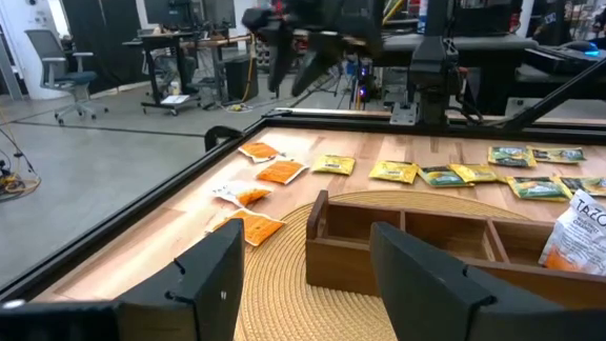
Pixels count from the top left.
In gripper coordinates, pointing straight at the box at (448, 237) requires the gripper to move down.
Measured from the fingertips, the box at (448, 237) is 0.273 metres away.
